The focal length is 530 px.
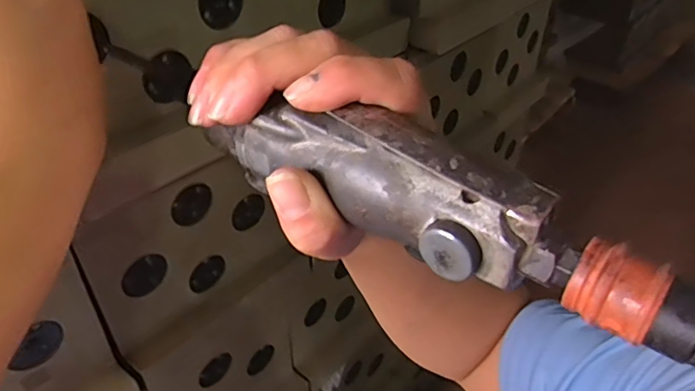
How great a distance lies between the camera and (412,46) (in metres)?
0.569

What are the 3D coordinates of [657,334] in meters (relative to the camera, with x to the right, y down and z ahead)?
(0.092, 0.041, 0.148)

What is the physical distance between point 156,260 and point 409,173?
300 millimetres

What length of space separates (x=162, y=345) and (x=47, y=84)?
0.986 ft

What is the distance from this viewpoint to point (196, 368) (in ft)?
1.649

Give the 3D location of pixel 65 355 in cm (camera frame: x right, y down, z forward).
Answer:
(-19.4, 11.1, 39.2)

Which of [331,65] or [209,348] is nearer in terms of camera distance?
[331,65]

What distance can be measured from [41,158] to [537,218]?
0.592ft

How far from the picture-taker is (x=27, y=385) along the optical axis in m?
0.384

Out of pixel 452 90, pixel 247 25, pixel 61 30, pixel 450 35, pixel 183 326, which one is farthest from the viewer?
pixel 452 90

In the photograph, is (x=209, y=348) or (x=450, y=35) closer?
(x=209, y=348)

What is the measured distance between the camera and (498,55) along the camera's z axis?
2.365 feet

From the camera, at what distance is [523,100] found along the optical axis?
83.2 cm

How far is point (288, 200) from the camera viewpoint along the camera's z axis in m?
0.202

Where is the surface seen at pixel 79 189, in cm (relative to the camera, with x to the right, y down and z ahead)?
(-10.6, -0.2, 22.6)

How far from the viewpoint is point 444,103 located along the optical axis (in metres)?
0.653

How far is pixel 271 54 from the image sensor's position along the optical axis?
0.683 ft

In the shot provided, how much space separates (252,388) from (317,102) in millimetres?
462

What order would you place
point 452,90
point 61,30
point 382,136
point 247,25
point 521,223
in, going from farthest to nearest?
1. point 452,90
2. point 247,25
3. point 61,30
4. point 382,136
5. point 521,223

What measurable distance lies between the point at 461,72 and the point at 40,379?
0.517 m

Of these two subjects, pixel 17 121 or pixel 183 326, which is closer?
pixel 17 121

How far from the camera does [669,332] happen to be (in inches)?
5.74

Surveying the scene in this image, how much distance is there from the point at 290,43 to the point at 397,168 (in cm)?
6.8
